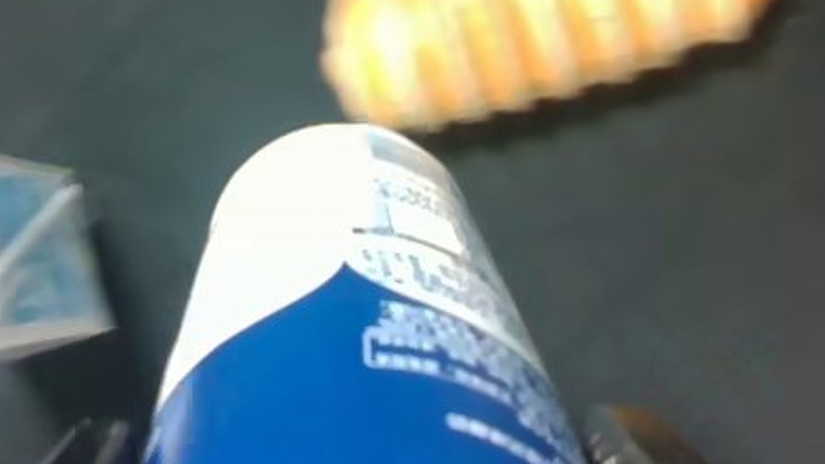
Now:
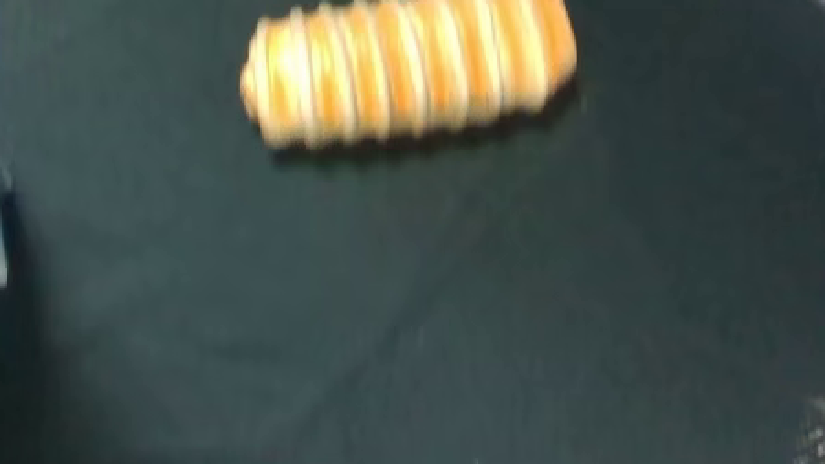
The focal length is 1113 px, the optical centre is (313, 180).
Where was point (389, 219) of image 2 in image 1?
[543, 206]
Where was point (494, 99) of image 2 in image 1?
[668, 39]
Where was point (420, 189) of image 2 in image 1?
[581, 163]
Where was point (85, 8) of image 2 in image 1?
out of view
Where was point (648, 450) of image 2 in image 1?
out of view
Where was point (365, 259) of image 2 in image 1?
[517, 260]
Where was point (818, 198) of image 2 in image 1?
out of view
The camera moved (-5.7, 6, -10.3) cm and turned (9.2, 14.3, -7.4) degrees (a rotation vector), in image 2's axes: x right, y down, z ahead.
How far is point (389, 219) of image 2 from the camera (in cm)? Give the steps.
Same point in image 1: (543, 206)
Lens distortion: small
Corrected for the turn = (543, 206) rotated by (-9.2, -14.3, 7.4) degrees = (247, 397)
Disparity in y = 397 − 219 = 178 px
Pixels from centre = 397 − 180 = 217 px
Depth = (focal length × move down − pixels from centre × move ahead) ÷ disparity = (1113 × 6 − 217 × (-10.3)) ÷ 178 = (6678 − (-2235.1)) ÷ 178 = 8913.1 ÷ 178 = 50.1 cm
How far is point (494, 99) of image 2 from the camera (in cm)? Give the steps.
Same point in image 1: (668, 39)
Lens distortion: small
Corrected for the turn = (668, 39) rotated by (-9.2, -14.3, 7.4) degrees = (381, 248)
Disparity in y = 248 − 99 = 149 px
Pixels from centre = 248 − 180 = 68 px
Depth = (focal length × move down − pixels from centre × move ahead) ÷ disparity = (1113 × 6 − 68 × (-10.3)) ÷ 149 = (6678 − (-700.4)) ÷ 149 = 7378.4 ÷ 149 = 49.5 cm
